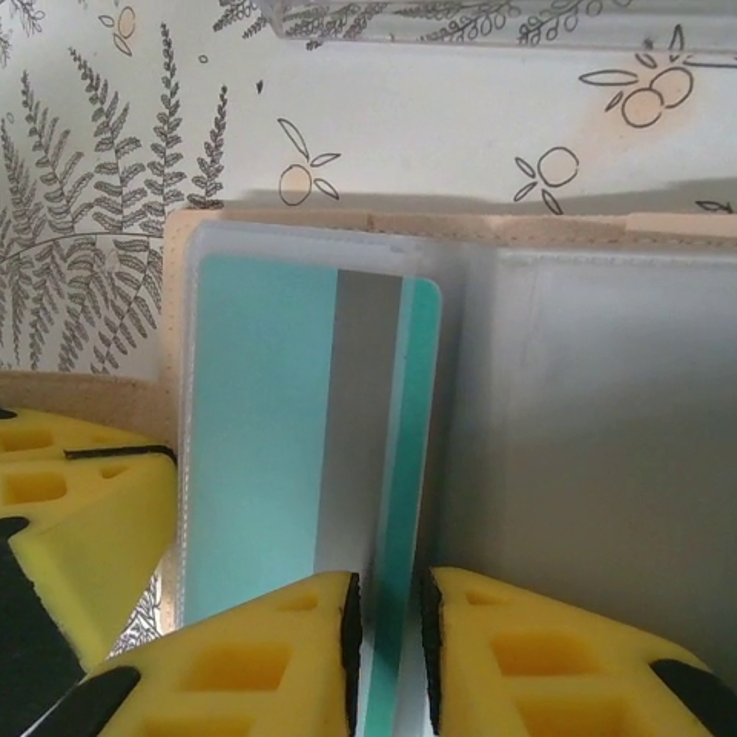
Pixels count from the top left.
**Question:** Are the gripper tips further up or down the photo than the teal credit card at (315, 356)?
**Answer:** Down

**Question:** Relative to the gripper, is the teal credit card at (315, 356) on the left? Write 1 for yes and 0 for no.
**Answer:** 1

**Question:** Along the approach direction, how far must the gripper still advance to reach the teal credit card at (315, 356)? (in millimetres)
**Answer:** About 22 mm

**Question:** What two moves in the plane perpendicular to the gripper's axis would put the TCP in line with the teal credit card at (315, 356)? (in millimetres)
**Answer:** 12 mm to the left; 31 mm up

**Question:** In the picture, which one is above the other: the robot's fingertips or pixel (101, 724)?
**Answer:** The robot's fingertips

